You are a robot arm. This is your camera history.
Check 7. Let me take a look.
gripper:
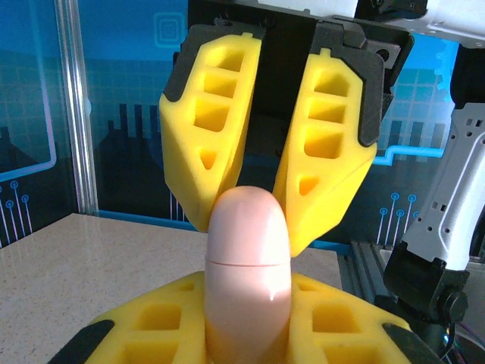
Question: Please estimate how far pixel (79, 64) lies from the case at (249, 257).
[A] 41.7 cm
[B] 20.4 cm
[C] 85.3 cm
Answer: [C]

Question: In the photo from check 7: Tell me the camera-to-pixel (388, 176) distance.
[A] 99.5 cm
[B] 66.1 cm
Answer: [B]

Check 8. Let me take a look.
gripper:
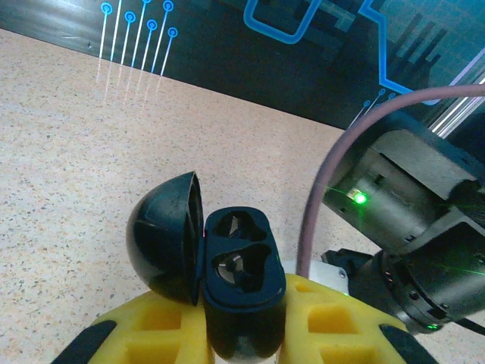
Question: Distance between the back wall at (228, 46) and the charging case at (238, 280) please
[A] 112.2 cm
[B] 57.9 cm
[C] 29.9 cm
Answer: [B]

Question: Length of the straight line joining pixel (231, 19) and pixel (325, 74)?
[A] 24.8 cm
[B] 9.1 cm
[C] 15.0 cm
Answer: [A]

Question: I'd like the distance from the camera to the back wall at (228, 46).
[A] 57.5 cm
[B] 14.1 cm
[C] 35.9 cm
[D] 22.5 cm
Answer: [A]

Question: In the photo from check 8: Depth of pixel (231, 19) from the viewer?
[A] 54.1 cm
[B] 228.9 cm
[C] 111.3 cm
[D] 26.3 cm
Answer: [A]

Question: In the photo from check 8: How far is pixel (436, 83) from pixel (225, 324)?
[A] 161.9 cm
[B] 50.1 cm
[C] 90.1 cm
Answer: [C]

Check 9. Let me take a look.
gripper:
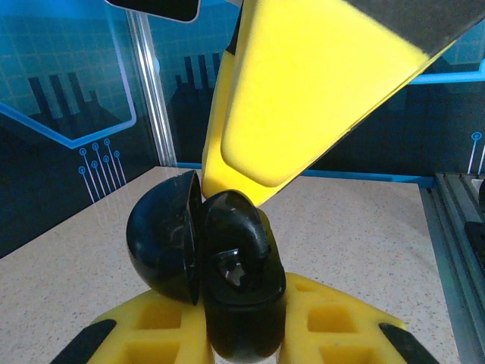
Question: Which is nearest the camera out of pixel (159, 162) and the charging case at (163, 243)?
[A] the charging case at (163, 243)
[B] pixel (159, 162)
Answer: [A]

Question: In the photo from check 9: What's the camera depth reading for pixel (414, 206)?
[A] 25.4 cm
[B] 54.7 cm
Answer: [B]

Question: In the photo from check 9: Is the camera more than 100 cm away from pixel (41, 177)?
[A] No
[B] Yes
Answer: [A]

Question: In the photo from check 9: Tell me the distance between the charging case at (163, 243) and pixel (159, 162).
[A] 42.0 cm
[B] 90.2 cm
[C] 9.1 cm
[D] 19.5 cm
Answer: [B]

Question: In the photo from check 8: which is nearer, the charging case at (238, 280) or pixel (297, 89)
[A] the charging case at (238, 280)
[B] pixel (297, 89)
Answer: [A]

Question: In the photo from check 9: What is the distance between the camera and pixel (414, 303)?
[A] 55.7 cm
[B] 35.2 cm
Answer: [B]

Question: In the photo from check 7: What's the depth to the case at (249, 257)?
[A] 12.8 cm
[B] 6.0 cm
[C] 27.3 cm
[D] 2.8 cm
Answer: [B]

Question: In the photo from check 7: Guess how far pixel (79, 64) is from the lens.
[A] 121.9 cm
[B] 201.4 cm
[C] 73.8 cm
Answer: [C]

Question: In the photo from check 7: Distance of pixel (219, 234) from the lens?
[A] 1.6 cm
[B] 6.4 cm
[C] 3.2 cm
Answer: [B]

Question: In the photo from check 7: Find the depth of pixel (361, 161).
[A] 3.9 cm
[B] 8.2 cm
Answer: [B]

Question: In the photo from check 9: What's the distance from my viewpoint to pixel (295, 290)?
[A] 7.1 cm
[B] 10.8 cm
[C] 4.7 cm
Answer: [A]

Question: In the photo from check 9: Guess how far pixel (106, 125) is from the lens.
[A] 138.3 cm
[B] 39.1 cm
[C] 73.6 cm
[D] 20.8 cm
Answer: [C]

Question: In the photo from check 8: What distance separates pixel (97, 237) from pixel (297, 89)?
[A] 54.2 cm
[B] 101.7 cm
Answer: [A]

